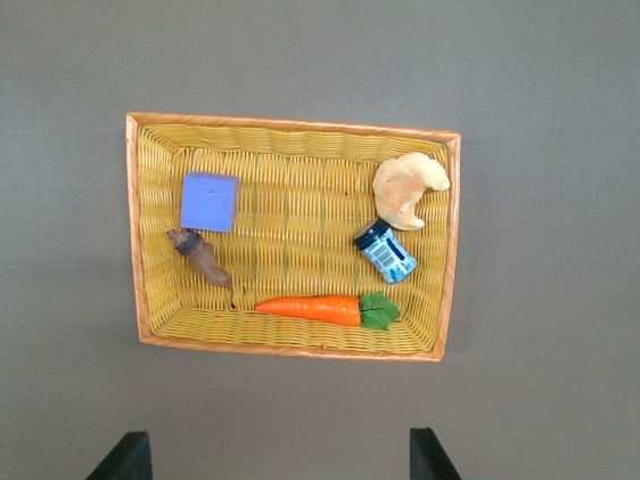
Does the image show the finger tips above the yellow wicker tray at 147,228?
No.

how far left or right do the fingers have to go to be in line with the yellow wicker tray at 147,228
From here, 186 mm left.

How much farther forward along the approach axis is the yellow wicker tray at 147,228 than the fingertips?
That'd be 388 mm.

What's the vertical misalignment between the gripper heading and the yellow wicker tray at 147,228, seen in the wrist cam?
Looks like 73 mm up.

